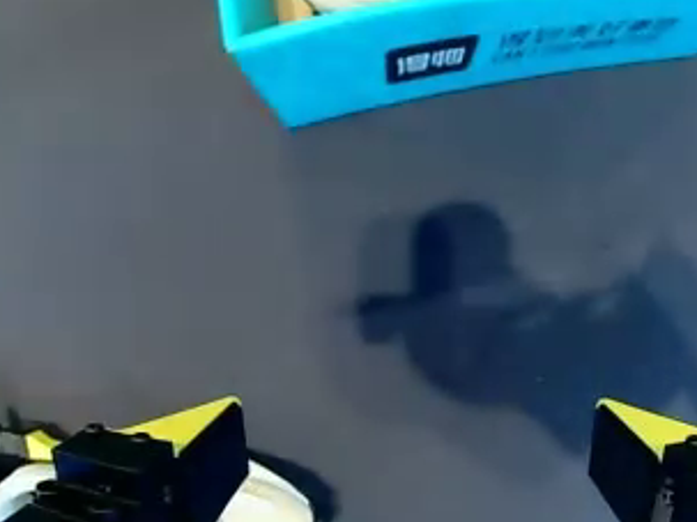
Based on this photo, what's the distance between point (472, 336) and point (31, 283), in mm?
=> 387 mm
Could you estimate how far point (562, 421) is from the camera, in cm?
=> 33.5 cm
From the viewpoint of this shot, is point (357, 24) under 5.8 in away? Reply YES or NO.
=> NO
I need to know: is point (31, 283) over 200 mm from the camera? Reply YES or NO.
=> YES
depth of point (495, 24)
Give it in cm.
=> 23.6 cm
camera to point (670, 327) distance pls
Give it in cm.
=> 32.6 cm
